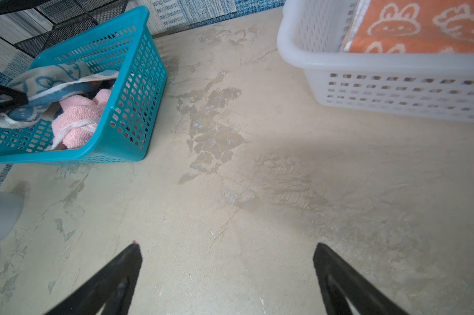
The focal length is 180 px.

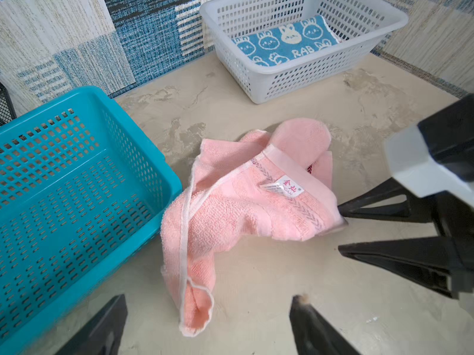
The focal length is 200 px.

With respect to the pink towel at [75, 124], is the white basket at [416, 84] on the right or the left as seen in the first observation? Right.
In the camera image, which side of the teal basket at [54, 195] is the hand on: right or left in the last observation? Right.
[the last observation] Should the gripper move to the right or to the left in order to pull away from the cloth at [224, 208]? Left.
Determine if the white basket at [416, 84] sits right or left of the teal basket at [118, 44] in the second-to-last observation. Right.
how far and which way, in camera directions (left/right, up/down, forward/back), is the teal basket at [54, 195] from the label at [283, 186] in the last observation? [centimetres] 34.9 centimeters left / 2.2 centimeters down / 11.1 centimeters forward.
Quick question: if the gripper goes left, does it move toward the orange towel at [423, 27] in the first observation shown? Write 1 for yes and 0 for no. 0
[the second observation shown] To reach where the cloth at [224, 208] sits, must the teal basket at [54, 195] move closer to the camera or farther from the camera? Closer.
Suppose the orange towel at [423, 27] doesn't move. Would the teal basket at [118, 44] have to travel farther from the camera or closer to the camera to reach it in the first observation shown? Closer.
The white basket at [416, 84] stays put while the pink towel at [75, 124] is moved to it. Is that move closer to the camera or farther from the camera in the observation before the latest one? Closer.
